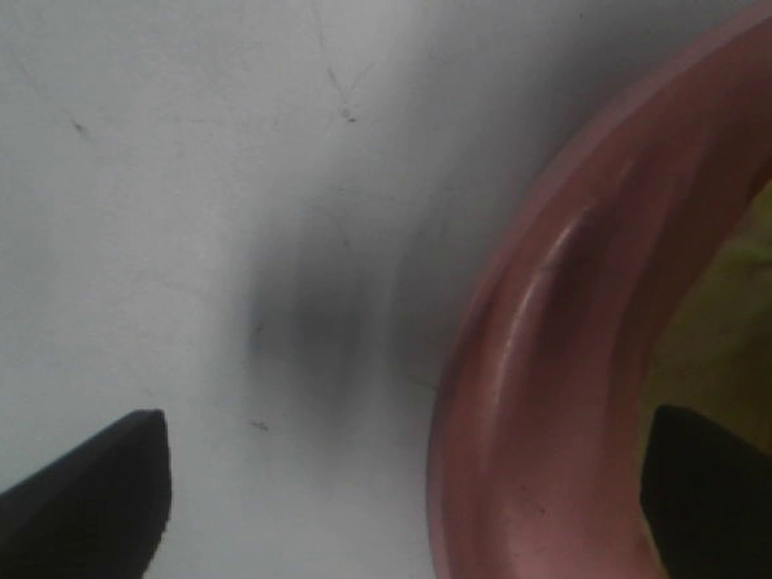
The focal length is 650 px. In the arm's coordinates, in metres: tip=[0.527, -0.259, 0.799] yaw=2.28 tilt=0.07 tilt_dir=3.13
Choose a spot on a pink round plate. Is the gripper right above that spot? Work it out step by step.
Pink round plate: at (540, 536)
Going straight down, the gripper lands at: (396, 357)
Offset right in the picture: about 0.039 m
Offset up in the picture: about -0.050 m
Picture right, in the arm's axes = (cos(yaw), sin(yaw)) = (cos(2.28), sin(2.28)) = (-0.651, 0.759)
Picture up, in the arm's axes = (-sin(yaw), cos(yaw)) = (-0.759, -0.651)
Move = offset right * picture right + offset up * picture up = 0.039 * (-0.651, 0.759) + (-0.050) * (-0.759, -0.651) = (0.013, 0.062) m
New position = tip + move = (0.527, -0.259) + (0.013, 0.062) = (0.540, -0.197) m
Distance to move = sqrt(0.013^2 + 0.062^2) = 0.063 m
Lined up (within 0.02 m)? 0.063 >= 0.02, so no
